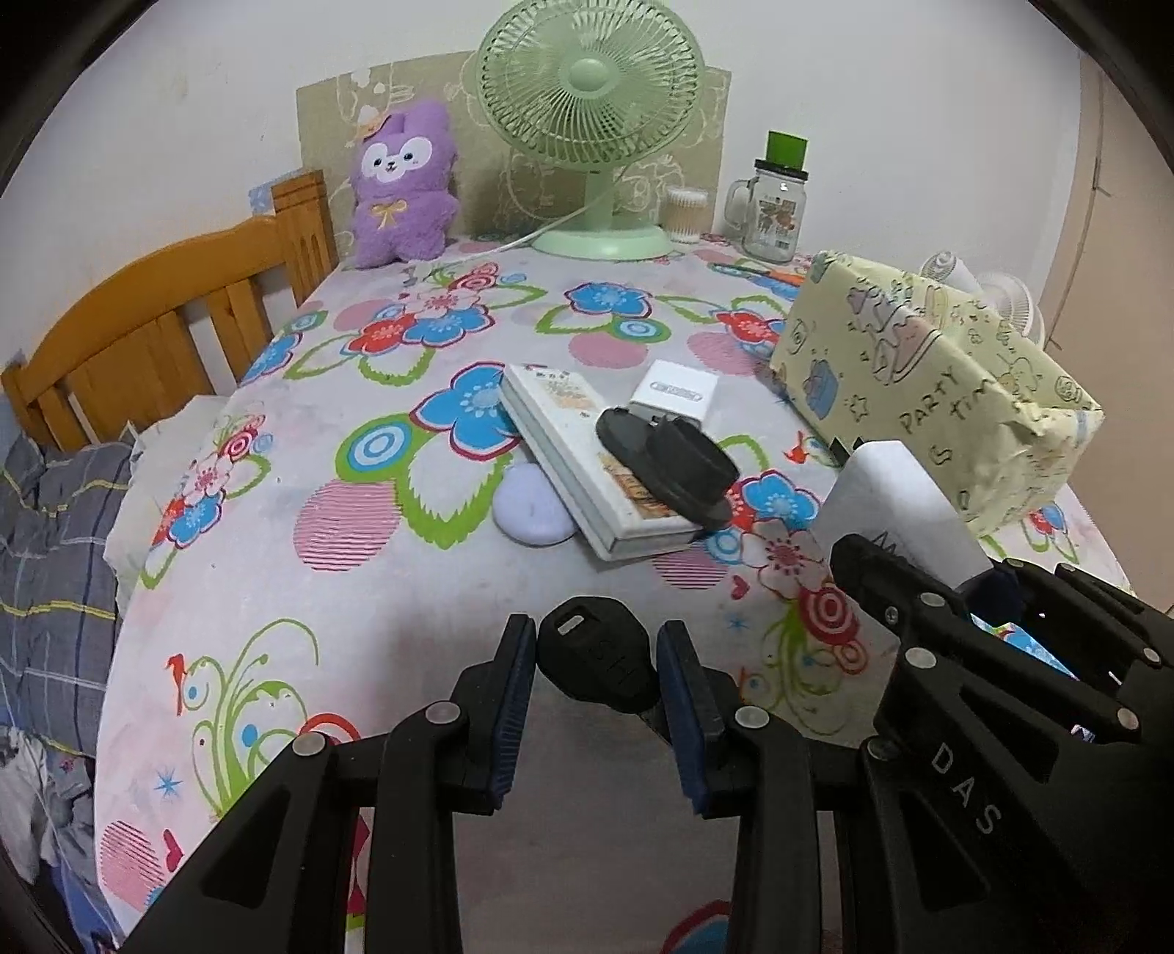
Input: From the image, estimate how long the black round holder really is. (Unit: inches) Spell it out.
Output: three inches
Input: Which is closer to where the photo was taken from, the white book or the white charger cube?
Output: the white book
Input: which one is more distant the black round holder or the black key
Output: the black round holder
